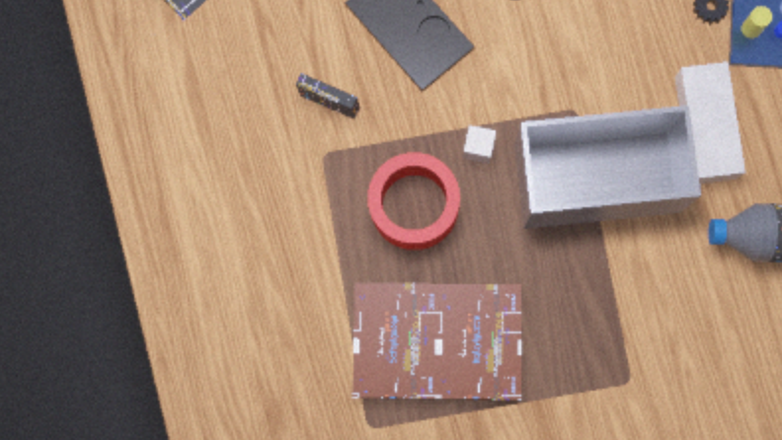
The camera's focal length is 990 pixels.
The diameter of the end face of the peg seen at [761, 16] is 24 millimetres.
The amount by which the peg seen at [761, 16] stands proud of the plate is 37 millimetres.
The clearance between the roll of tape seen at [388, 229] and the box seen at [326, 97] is 76 millimetres.
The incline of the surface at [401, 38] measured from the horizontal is 0 degrees.
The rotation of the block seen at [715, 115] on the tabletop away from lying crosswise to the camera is 84 degrees.
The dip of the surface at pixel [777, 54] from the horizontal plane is 1 degree.
